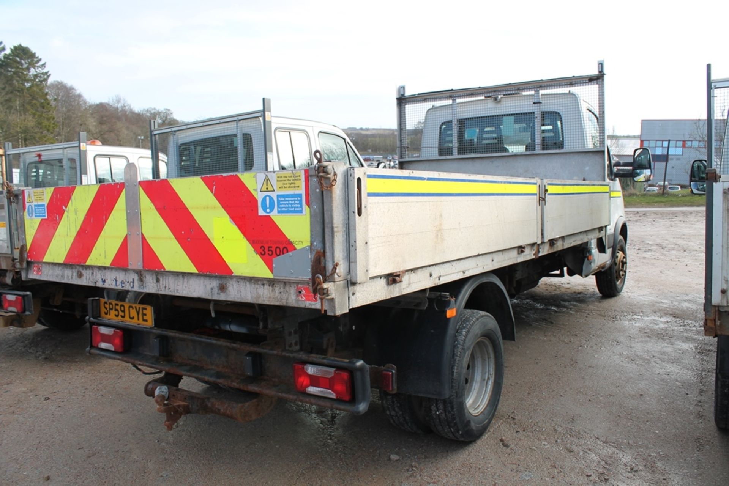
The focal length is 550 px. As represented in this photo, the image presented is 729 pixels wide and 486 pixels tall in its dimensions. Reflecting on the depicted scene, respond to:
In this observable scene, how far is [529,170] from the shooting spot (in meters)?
6.21

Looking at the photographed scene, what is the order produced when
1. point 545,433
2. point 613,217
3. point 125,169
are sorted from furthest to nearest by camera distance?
point 613,217, point 545,433, point 125,169

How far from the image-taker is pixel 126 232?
314cm

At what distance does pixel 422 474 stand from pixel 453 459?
0.90ft

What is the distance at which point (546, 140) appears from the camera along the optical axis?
6191 mm

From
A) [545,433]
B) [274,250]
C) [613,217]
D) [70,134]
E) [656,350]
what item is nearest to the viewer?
[274,250]

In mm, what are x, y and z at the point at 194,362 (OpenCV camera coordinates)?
(-997, 706, 3242)

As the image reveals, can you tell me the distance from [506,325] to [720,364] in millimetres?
1312

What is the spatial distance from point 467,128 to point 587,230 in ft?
6.06

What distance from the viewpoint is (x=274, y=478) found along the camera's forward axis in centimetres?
311

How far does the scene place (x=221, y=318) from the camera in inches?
133

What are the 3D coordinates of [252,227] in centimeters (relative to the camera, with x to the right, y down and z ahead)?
(-53, -8, 260)

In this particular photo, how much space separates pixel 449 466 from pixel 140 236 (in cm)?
221

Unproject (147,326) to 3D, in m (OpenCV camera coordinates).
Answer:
(-1.32, 0.51, 3.36)

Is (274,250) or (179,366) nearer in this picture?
(274,250)

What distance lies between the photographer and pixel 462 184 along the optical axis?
312 cm

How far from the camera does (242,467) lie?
3238 mm

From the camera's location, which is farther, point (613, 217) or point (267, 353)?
point (613, 217)

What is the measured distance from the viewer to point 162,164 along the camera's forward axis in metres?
8.11

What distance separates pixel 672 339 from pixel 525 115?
9.44ft

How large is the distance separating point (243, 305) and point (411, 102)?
4.35m

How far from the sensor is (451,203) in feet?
9.87

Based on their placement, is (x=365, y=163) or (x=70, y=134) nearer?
(x=365, y=163)
